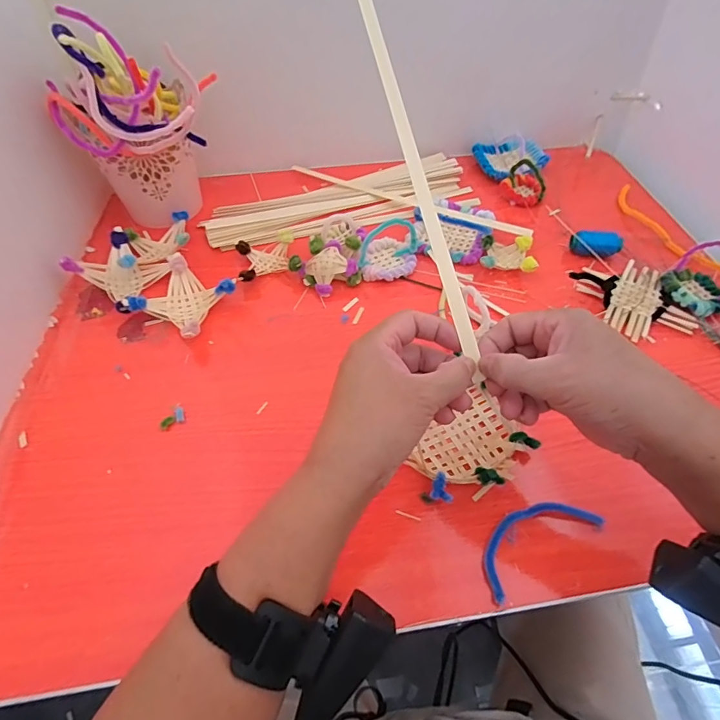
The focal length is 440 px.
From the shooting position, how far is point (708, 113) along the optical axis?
0.535 meters

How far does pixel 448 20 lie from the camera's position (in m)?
0.589

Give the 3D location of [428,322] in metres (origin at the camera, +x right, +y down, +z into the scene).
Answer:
(0.046, -0.025, 0.294)

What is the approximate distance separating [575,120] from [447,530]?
66.0 cm

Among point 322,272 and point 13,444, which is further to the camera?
point 322,272

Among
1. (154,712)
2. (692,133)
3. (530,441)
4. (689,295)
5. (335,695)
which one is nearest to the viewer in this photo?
(154,712)

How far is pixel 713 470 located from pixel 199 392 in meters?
0.389

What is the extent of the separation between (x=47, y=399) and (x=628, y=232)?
693mm

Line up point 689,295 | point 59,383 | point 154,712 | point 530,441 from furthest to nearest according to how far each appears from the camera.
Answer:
1. point 689,295
2. point 59,383
3. point 530,441
4. point 154,712

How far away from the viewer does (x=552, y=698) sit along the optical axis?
1.487ft

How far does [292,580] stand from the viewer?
0.735ft

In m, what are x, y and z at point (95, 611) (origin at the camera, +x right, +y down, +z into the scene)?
(-0.188, 0.178, 0.315)

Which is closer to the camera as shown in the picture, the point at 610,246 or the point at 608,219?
the point at 610,246

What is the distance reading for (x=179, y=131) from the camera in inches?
17.90

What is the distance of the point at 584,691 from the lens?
443 mm

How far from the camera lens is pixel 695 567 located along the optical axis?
0.774 ft

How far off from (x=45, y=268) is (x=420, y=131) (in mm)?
540

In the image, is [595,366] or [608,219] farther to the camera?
[608,219]

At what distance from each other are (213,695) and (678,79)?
78.1 cm

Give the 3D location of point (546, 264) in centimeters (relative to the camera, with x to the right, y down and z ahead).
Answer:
(22.7, -11.6, 53.9)

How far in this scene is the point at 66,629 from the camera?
30.7 cm

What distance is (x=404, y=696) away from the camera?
1.170 m

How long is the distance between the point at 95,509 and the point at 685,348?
1.873 ft
